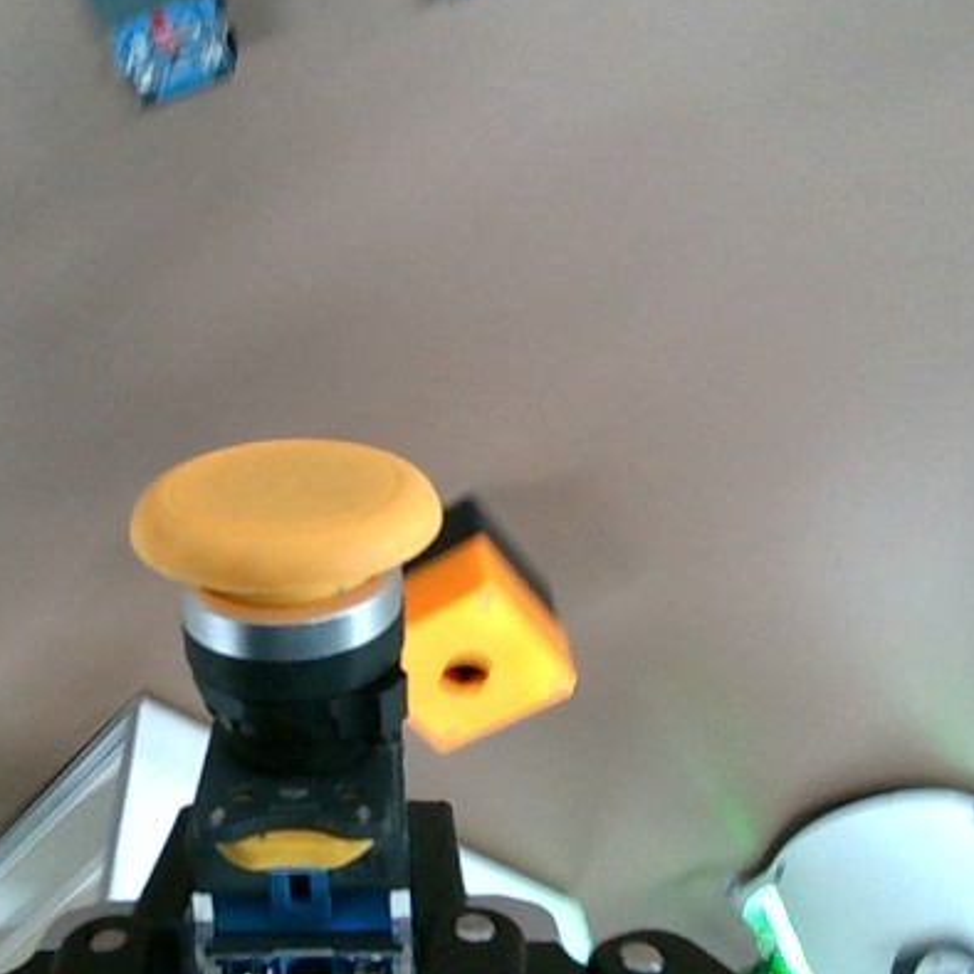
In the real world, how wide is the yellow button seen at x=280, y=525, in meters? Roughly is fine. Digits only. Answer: 0.04
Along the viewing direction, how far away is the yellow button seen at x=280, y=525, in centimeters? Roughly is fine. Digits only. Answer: 12
